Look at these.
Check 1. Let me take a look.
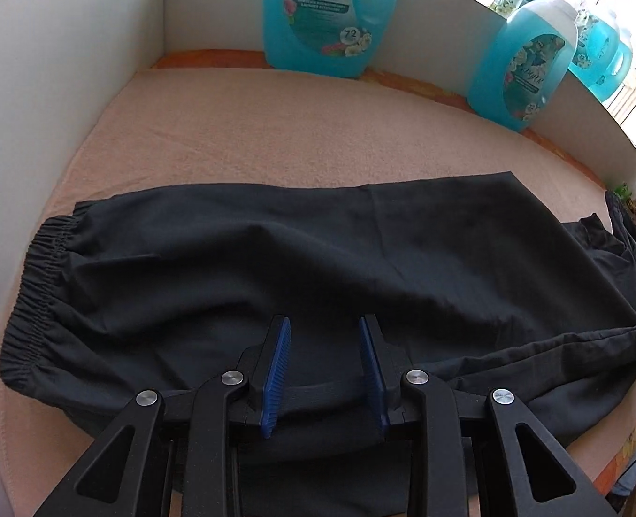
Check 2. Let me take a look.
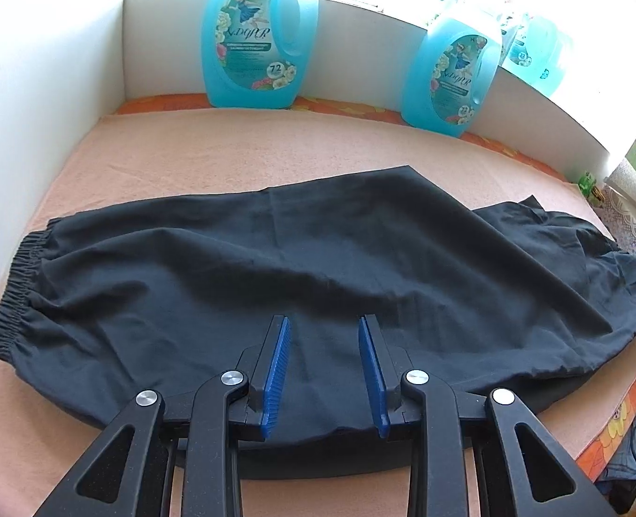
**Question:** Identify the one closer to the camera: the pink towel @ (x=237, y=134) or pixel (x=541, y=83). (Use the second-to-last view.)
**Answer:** the pink towel @ (x=237, y=134)

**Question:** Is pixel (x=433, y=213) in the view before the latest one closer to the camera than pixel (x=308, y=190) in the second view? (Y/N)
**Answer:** Y

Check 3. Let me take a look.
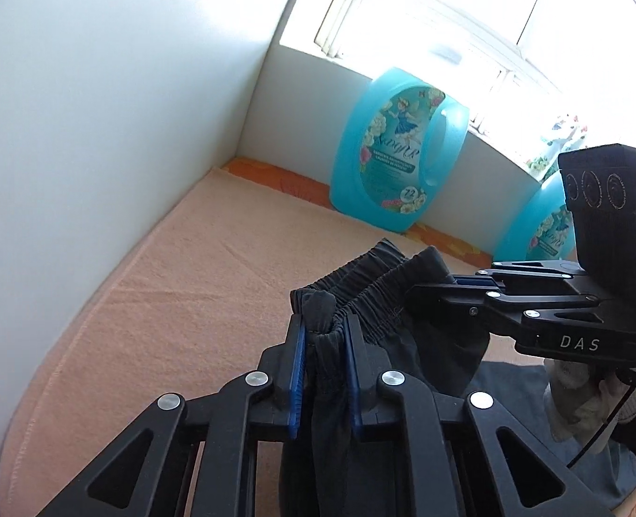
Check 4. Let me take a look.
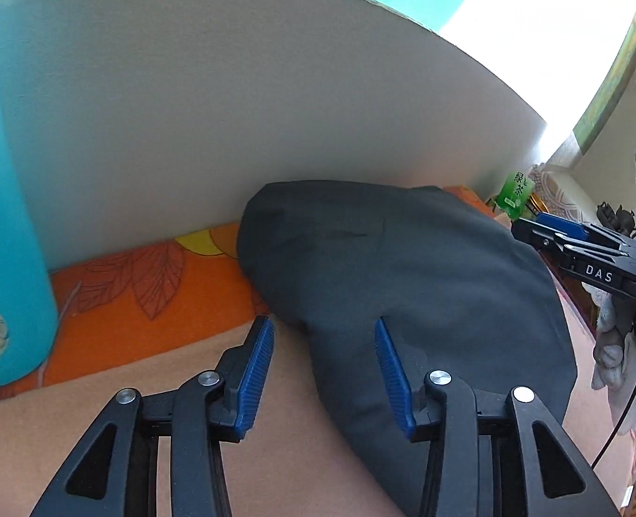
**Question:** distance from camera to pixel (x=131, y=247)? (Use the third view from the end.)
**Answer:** 6.6 inches

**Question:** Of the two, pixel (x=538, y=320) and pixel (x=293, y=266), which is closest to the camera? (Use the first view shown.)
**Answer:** pixel (x=293, y=266)

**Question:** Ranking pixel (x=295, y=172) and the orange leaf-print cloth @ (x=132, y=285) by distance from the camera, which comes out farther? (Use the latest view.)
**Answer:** pixel (x=295, y=172)

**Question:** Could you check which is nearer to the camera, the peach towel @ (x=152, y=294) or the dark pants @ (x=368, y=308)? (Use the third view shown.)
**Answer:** the dark pants

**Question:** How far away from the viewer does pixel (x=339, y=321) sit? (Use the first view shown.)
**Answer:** 5.8 inches

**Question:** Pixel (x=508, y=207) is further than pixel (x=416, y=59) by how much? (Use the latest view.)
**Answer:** 10.0 inches

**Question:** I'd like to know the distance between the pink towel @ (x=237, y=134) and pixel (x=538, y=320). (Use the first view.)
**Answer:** 11.1 inches

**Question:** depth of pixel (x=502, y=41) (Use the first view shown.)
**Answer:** 10.5 inches

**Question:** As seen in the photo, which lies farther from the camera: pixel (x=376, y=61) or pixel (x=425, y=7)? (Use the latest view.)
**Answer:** pixel (x=425, y=7)

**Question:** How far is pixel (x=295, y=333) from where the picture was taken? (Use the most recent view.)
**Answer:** 6.5 inches

